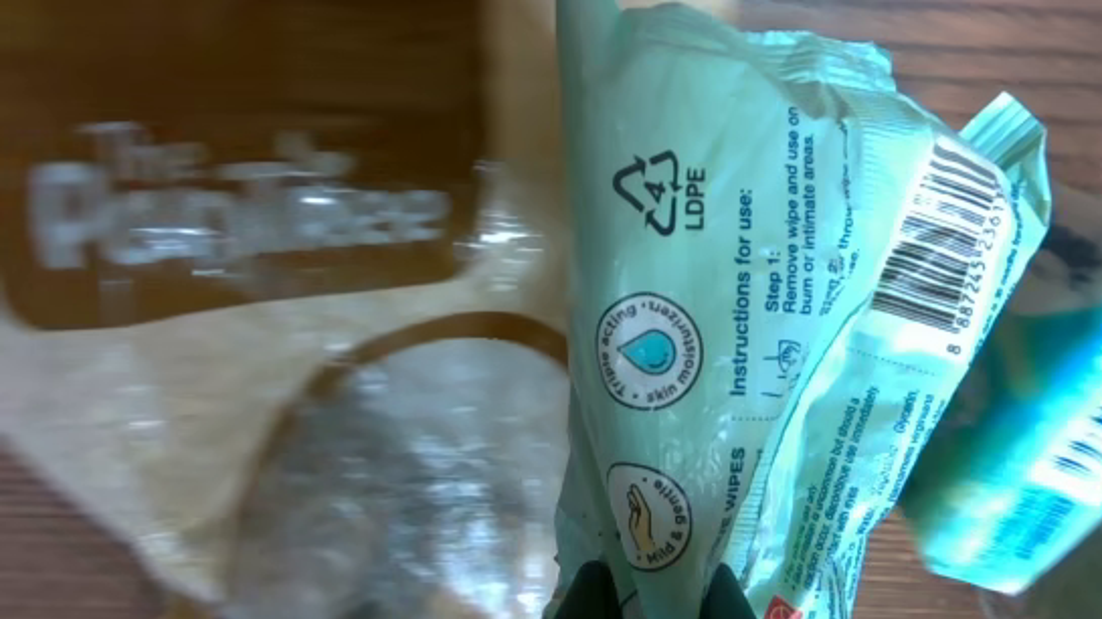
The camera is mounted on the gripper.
How much does the barcode at (933, 272) measure along its longest side, in centimeters? Just the number.
2.3
how far is the barcode at (933, 272) from the mint-green packet at (805, 231) in real life
I need it in centimeters. Just the number.
2.7
